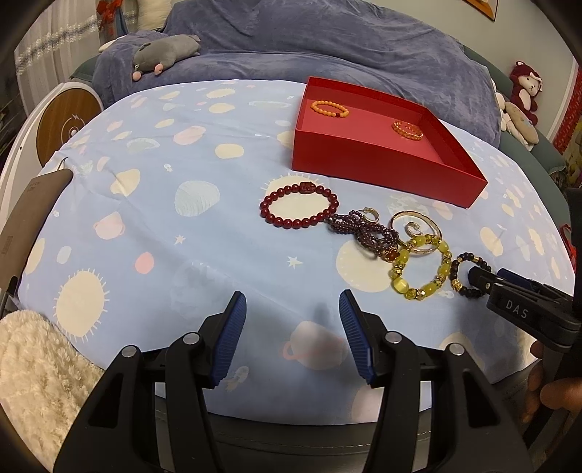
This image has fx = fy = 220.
- Between the light blue patterned cloth located at [146, 218] and the box located at [364, 160], what's closest to the camera?
- the light blue patterned cloth
- is the point at [422, 283] closer than 0.1 meters to the camera
Yes or no?
- no
- What depth would a depth sensor at the camera report for the point at [364, 103]? (Unit: m)
- 0.353 meters
- Would you say the point at [416, 199] is behind the point at [124, 222], depth-wise, from the camera's view? Yes or no?
- yes
